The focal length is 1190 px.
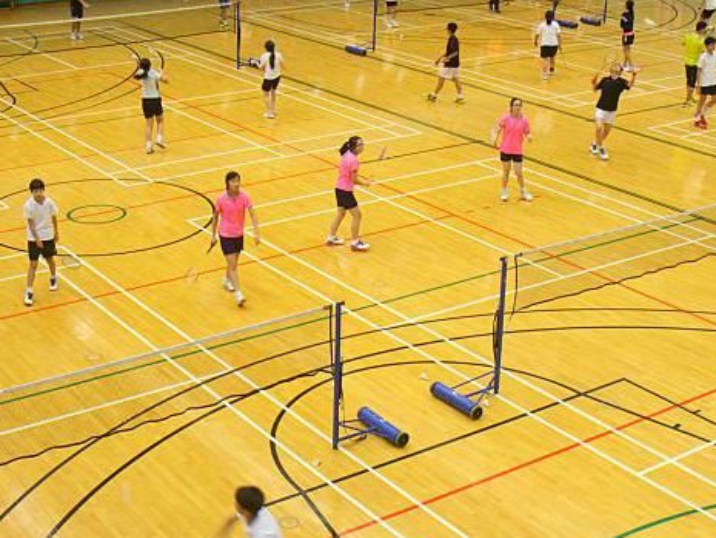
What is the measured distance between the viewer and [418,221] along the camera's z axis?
774 inches

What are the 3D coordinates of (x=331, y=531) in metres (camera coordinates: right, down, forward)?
(-0.25, 2.51, 11.36)

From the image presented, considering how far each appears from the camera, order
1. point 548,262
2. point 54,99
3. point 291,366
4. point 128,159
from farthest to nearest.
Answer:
point 54,99 → point 128,159 → point 548,262 → point 291,366

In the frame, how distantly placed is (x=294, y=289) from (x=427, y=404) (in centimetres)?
373

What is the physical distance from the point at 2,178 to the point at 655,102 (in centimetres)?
1506

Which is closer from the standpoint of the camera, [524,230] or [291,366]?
[291,366]

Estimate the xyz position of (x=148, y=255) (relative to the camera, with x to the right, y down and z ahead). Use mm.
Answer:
(-3203, -212, 18020)

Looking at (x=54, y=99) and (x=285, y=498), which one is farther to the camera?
(x=54, y=99)

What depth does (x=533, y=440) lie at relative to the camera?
13100mm

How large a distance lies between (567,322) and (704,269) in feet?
10.6

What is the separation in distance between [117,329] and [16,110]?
12.2 metres

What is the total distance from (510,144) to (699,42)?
852 centimetres

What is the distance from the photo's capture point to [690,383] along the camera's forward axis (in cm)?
1444

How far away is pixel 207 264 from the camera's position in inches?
697

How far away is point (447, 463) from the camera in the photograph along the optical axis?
1262 centimetres

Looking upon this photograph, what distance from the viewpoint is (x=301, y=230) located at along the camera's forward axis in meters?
19.2

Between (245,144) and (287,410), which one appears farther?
(245,144)

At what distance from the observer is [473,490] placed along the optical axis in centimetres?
1212

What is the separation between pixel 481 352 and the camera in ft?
49.2

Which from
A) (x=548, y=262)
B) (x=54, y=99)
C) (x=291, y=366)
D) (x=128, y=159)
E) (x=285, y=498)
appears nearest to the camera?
(x=285, y=498)

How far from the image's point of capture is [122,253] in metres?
18.1

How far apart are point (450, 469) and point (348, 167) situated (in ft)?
20.5

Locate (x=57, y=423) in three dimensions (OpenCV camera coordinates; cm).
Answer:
(-310, 159, 1214)
